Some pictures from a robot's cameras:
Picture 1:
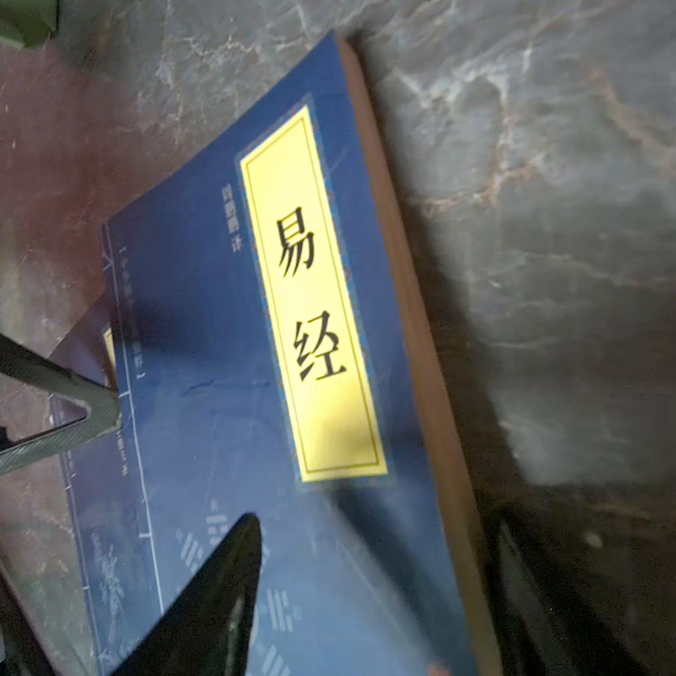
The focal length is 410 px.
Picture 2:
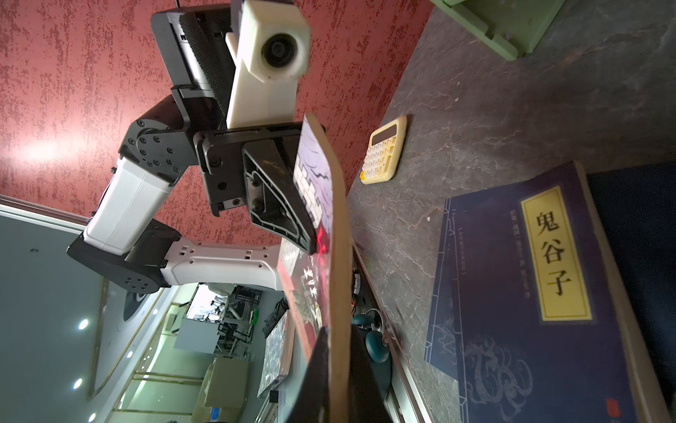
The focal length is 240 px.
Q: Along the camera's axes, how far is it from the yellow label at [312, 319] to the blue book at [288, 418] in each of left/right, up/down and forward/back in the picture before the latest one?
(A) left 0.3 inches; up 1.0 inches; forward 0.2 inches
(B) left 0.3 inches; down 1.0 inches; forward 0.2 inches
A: (B)
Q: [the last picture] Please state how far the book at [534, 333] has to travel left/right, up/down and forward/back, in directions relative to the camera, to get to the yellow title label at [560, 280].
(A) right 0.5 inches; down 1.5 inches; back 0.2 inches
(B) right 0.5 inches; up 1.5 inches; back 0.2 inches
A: (B)
